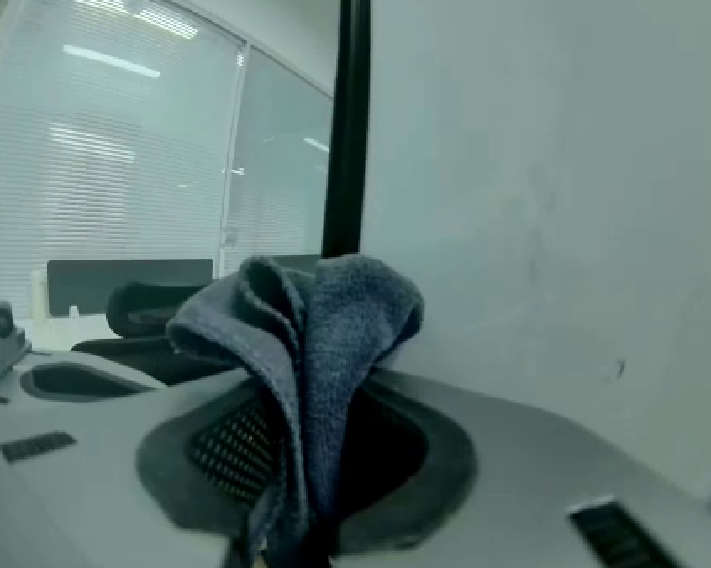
[request] does the camera sit more than 30 inches from point (298, 131)
True or false?
[reply] True.
[request] How far back from the lens is the cloth at pixel (308, 333)?
[reply] ~3.3 inches.
[request] Can you tell how far point (362, 305) is from the camera?
[reply] ~3.3 inches.
[request] Check whether the distance from the camera to point (268, 160) is below 31 inches. True or false?
[reply] False.
[request] How far does point (254, 44) lie from the point of view of this shot?
[reply] ~42.2 inches.
[request] Judge whether point (153, 71) lies more than 10 inches away from the camera. True or false?
[reply] True.
[request] which one closer to camera, point (172, 148) or point (337, 345)?
[reply] Point (337, 345).
